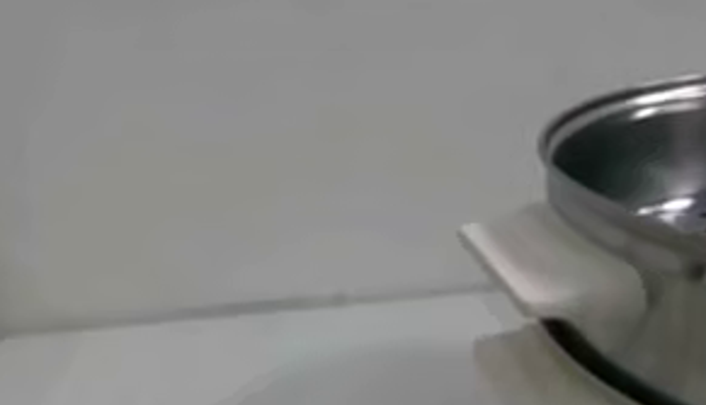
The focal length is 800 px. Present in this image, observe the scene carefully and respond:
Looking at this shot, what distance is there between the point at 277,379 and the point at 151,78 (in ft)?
0.875

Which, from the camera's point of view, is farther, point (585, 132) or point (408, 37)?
point (408, 37)

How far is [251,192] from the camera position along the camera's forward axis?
0.690m

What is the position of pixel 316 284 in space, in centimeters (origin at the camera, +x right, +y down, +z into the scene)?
(-3.4, 7.5, 72.1)

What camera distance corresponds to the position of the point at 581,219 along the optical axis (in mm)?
322

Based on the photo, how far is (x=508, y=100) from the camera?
68.1cm

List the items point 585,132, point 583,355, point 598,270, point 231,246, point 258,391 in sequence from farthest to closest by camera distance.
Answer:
point 231,246
point 258,391
point 585,132
point 583,355
point 598,270

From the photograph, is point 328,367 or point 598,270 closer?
point 598,270

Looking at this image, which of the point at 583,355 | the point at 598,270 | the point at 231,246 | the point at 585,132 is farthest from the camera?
the point at 231,246

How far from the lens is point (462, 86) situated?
674 mm

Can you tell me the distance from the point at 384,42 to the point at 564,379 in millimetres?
384

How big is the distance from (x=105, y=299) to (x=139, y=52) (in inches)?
8.88

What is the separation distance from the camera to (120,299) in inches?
27.92

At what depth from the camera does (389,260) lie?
71.8 centimetres

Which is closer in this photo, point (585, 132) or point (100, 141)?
point (585, 132)

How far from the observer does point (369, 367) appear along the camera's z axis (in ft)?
2.018

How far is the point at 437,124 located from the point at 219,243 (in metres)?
0.215

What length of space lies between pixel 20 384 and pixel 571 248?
1.576ft

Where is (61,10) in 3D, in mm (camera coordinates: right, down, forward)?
(-236, -154, 633)

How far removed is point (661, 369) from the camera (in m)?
0.294

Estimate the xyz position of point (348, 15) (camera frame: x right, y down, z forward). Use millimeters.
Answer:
(-6, -149, 650)

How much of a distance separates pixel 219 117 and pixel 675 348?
46.0cm

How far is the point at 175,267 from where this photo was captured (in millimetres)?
705
